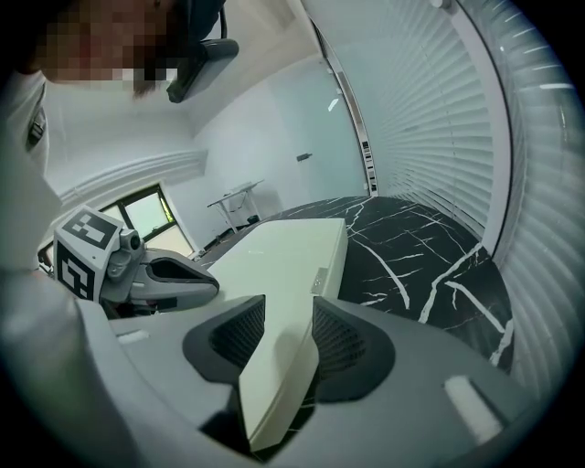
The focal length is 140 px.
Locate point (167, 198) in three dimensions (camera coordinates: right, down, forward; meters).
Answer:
(-2.546, -0.642, 2.305)

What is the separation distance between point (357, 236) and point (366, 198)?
25.7 cm

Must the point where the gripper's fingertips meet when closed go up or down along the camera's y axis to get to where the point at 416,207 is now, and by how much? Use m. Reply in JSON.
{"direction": "up", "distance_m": 0.111}

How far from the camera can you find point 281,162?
83.36 inches

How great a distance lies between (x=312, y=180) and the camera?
202.7 centimetres

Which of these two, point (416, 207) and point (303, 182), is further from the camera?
point (303, 182)

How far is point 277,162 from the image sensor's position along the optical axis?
7.052ft

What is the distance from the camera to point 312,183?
2.047 metres

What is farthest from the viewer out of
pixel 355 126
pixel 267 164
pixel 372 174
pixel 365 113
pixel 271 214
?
pixel 271 214

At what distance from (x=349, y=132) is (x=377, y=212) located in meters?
1.814

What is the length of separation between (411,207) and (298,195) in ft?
6.861

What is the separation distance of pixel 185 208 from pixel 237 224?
1252 mm

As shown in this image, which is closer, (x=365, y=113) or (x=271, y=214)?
(x=365, y=113)

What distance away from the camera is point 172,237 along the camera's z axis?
247.8cm

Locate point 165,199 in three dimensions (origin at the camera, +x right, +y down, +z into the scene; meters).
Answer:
(-2.663, -0.642, 2.359)

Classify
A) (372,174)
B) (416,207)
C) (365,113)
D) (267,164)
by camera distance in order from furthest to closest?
(267,164) → (372,174) → (365,113) → (416,207)

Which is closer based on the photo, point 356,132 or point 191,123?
point 356,132

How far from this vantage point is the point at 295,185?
2.240 metres

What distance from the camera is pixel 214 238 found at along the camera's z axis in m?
3.136

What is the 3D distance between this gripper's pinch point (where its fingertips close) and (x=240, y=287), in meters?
0.102

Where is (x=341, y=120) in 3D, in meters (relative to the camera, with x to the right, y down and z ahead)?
(0.688, -1.455, 1.496)

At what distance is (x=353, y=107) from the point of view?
1.456 metres

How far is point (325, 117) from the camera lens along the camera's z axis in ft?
5.035

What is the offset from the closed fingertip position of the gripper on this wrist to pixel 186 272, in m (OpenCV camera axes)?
(-0.135, 0.007, 0.054)

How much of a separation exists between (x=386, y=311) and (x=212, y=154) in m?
3.452

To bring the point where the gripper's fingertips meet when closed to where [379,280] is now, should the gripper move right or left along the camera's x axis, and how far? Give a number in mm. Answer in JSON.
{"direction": "right", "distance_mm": 139}

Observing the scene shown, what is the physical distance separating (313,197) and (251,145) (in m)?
1.418
